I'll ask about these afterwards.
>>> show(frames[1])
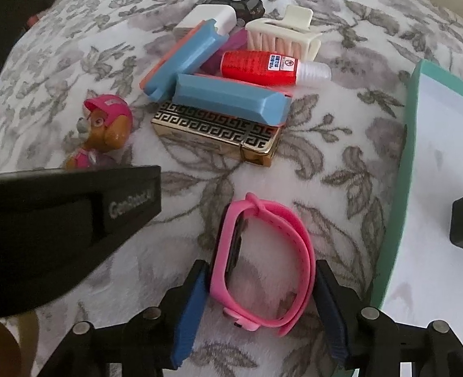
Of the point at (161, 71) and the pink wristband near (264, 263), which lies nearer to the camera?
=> the pink wristband near (264, 263)
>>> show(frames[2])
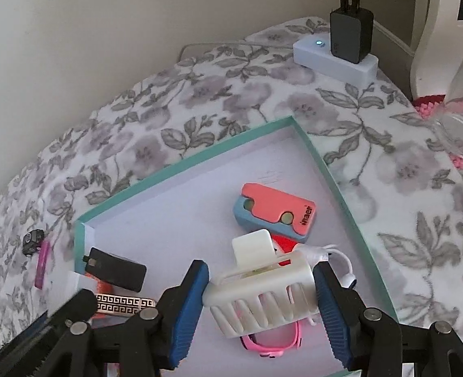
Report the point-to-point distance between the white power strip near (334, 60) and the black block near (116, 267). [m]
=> 0.337 m
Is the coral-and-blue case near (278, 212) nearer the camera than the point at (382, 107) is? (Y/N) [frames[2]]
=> Y
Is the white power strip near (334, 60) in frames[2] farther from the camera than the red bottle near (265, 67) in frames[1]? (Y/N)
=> Y
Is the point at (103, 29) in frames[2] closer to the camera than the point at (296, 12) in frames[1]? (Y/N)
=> N
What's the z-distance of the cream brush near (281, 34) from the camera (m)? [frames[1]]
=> 0.149 m
